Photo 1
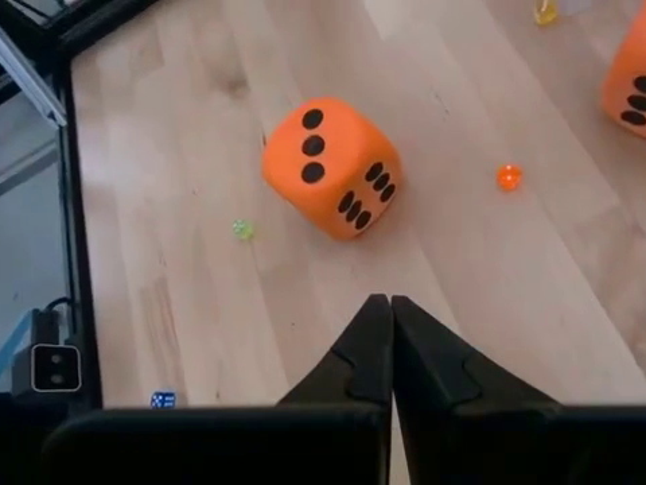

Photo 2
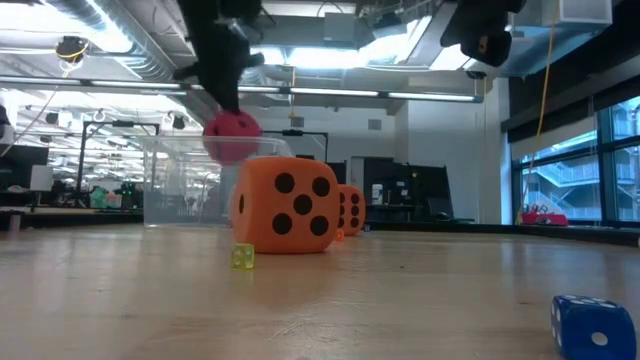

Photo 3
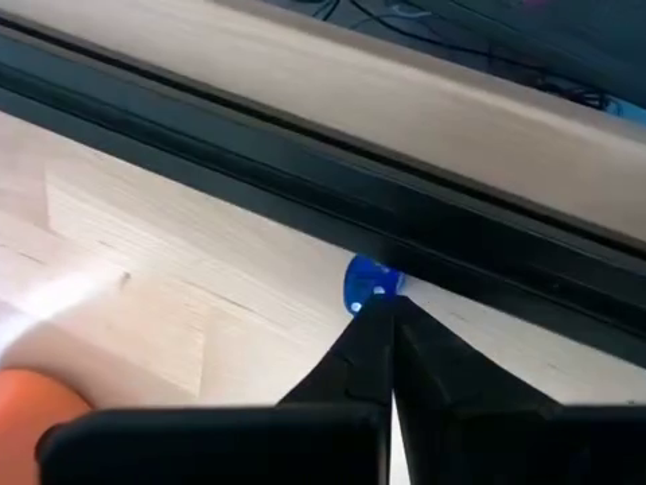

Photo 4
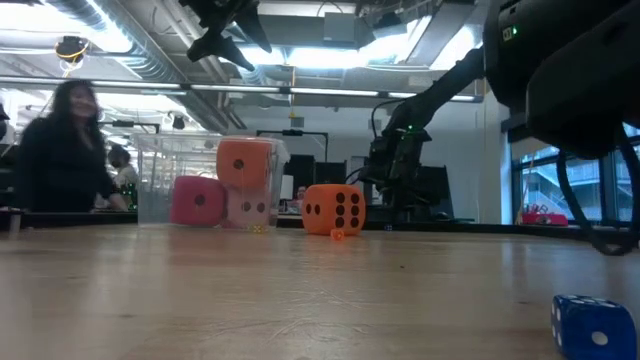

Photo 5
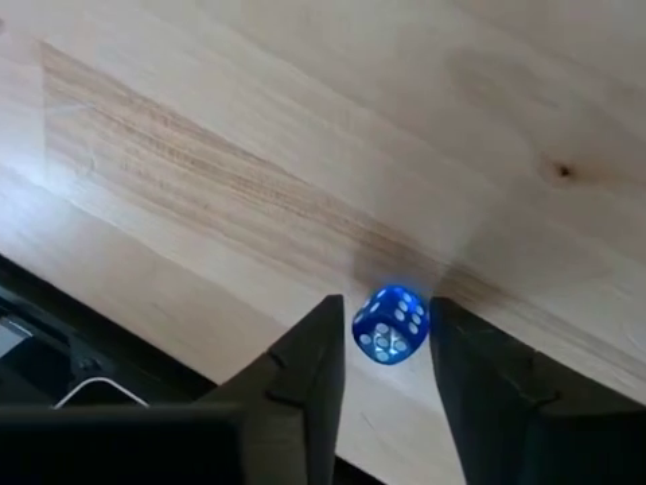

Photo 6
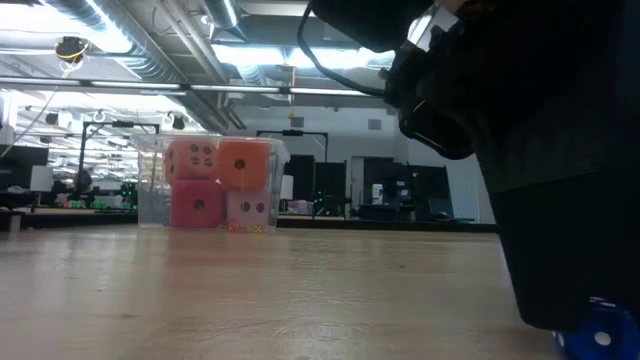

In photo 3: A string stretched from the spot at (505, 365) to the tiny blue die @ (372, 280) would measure 44 millimeters.
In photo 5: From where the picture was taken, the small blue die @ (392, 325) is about 95 millimeters away.
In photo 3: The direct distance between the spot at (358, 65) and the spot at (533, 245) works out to 55 millimeters.
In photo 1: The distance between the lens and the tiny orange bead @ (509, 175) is 316 millimeters.
